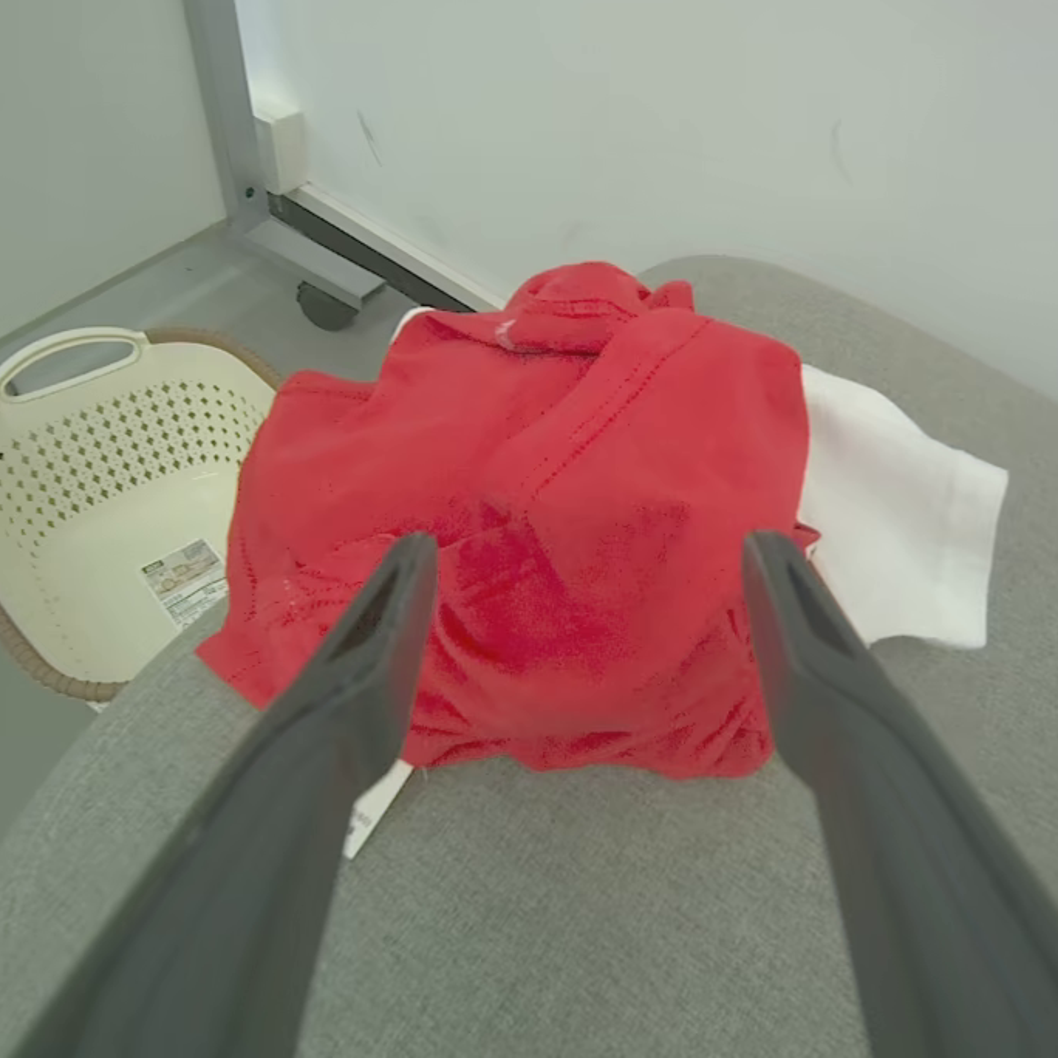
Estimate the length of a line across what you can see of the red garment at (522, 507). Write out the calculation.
Physical size ≈ 16.3 cm
Opposite edges: (471, 759), (572, 265)
Size in pixels = √((572 - 471)² + (759 - 265)²) = 504 px
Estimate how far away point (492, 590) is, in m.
0.203
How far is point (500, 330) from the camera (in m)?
0.252
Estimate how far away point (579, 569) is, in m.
0.192
